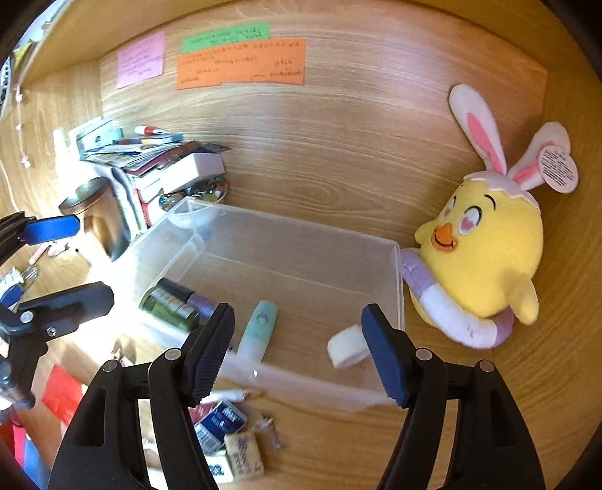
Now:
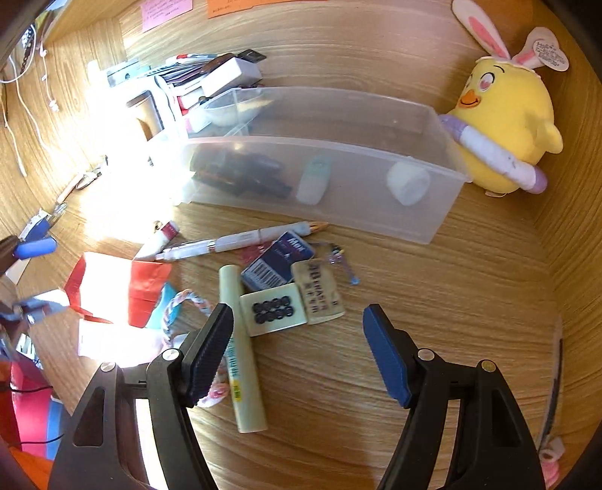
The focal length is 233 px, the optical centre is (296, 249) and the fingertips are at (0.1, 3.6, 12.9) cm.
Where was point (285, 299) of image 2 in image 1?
[217, 467]
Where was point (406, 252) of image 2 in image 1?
[335, 419]
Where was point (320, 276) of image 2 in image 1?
[247, 448]
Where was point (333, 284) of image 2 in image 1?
[257, 454]
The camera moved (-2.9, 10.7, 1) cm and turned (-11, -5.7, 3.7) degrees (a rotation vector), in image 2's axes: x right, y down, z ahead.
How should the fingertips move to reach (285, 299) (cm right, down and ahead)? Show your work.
In image 1: (217, 467)
Lens distortion: too large to triangulate
Depth by eye ~ 12.9 cm
Right of the camera = (x - centre x) * depth / focal length = (285 - 296) * 12.9 / 233 = -0.6 cm
Down from the camera = (y - centre y) * depth / focal length = (299 - 249) * 12.9 / 233 = 2.8 cm
From the fingertips = (right, down, depth) - fingertips = (-0.6, 2.8, 12.9) - (0.1, 3.6, 12.9) = (-0.7, -0.8, 0.0) cm
Between the fingers? yes
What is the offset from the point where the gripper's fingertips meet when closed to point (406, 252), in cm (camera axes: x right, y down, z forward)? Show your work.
In image 1: (335, 419)
Lens distortion: too large to triangulate
Depth by eye ~ 16.7 cm
Right of the camera ~ 8.6 cm
Down from the camera ~ 0.2 cm
From the fingertips = (right, down, depth) - fingertips = (8.6, 0.2, 16.7) - (0.1, 3.6, 12.9) = (8.5, -3.4, 3.8) cm
Between the fingers? no
